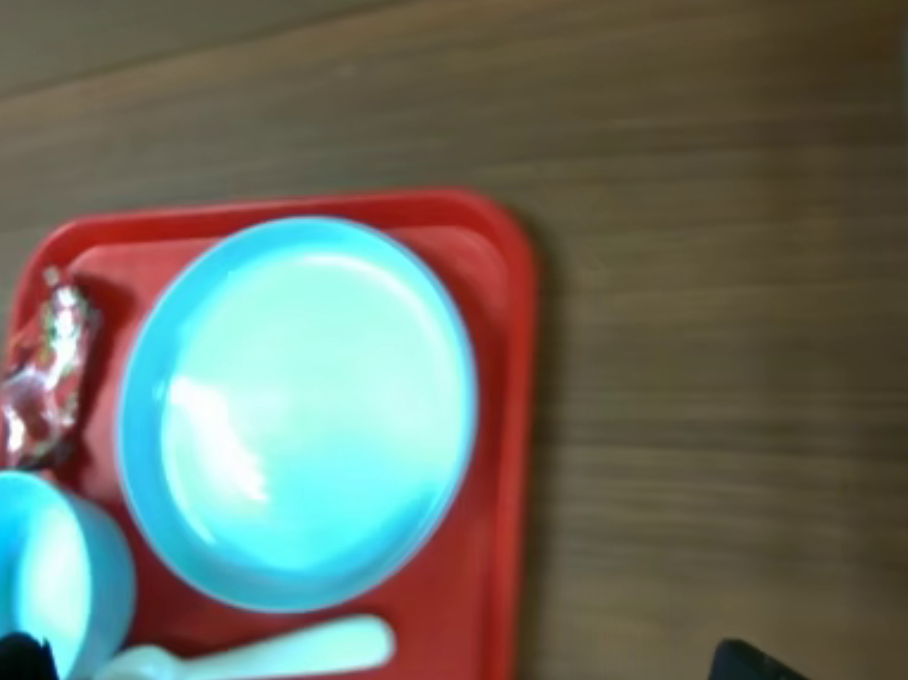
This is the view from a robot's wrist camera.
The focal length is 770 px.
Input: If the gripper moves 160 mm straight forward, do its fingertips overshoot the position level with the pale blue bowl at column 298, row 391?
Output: no
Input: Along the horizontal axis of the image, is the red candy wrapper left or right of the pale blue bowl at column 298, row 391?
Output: left
